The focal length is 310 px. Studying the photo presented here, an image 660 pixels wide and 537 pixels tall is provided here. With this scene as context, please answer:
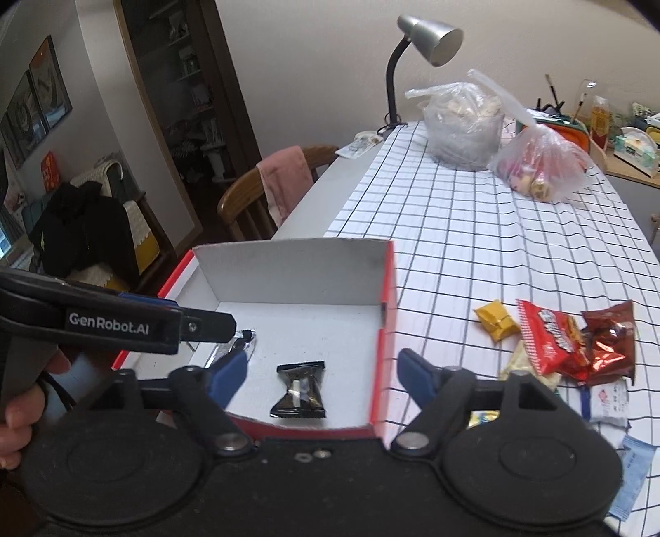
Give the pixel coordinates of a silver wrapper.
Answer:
(243, 343)

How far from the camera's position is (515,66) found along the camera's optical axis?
2.209 ft

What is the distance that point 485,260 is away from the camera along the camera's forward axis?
0.429m

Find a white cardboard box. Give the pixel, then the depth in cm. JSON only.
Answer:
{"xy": [289, 268], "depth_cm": 39.9}

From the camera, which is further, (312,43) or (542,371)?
(312,43)

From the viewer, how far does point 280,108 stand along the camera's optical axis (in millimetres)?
1099

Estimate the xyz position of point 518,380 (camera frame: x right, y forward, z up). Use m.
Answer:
(0.059, 0.076, -0.030)

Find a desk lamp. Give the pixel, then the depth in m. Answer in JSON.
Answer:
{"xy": [429, 36], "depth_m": 0.549}

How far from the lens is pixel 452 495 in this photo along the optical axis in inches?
1.60

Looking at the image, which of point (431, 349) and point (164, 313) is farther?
point (431, 349)

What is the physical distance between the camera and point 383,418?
248 millimetres

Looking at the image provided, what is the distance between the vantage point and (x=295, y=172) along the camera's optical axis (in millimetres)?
878

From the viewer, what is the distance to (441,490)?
42mm

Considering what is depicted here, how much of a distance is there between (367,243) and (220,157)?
10.230 feet

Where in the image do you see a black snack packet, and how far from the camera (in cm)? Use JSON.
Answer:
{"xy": [299, 390], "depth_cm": 29.9}

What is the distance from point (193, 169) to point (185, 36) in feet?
5.112

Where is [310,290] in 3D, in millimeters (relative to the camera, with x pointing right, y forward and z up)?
(-19, 415, -12)

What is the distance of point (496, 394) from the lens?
78 millimetres

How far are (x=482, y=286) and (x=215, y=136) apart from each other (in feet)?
10.458

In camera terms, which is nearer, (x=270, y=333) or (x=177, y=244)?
(x=270, y=333)

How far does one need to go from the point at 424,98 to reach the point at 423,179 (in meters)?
0.250

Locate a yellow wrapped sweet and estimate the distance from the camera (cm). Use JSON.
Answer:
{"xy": [496, 319], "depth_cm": 32.3}
